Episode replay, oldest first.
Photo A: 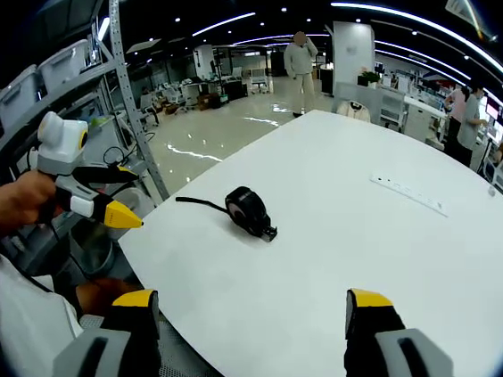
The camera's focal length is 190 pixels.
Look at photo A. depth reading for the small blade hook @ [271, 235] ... 0.357 meters
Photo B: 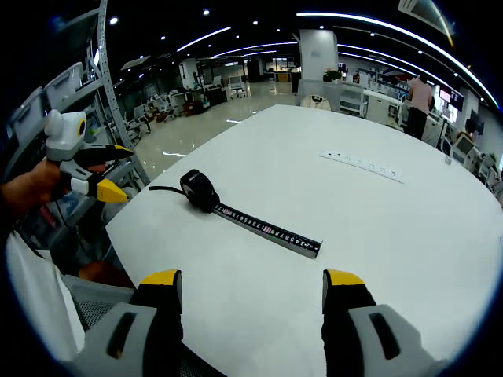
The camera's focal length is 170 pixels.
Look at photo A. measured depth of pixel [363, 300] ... 0.081 meters
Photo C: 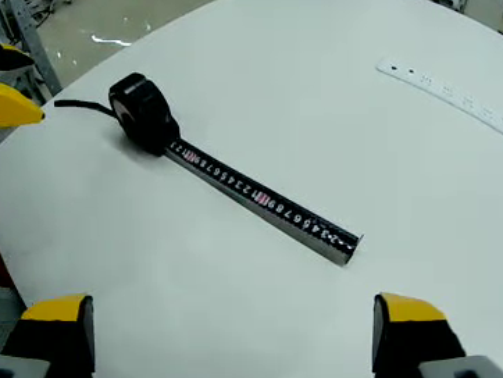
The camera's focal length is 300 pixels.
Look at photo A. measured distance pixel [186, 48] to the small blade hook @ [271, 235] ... 6.962 meters
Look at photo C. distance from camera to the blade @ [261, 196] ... 0.290 meters
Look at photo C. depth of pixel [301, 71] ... 0.428 meters
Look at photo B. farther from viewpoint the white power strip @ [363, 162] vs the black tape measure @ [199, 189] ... the white power strip
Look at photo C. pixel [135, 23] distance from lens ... 2.391 meters
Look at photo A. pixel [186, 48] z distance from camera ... 4.810 meters
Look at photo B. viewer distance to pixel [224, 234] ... 0.318 meters
